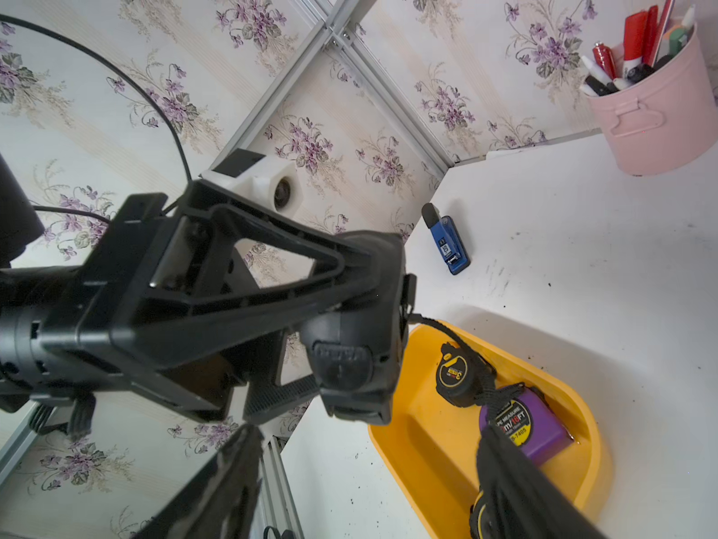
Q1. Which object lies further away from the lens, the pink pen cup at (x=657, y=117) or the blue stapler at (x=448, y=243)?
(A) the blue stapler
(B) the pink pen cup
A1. A

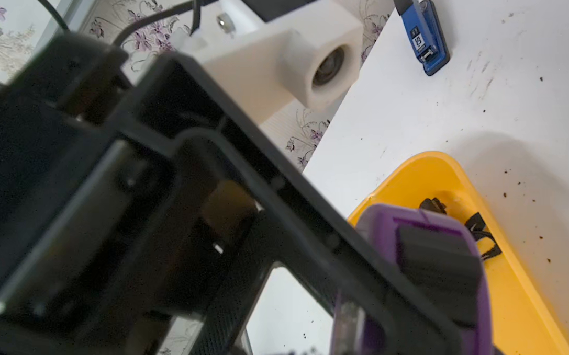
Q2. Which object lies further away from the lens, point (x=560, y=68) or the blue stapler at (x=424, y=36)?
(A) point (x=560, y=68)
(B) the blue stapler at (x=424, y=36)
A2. B

